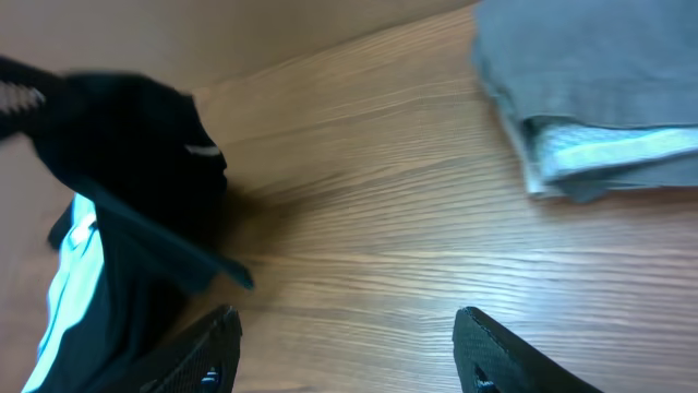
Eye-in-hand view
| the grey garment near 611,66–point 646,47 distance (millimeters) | 37 |
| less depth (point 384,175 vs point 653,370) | point 653,370 |
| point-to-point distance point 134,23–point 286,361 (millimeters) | 614 |
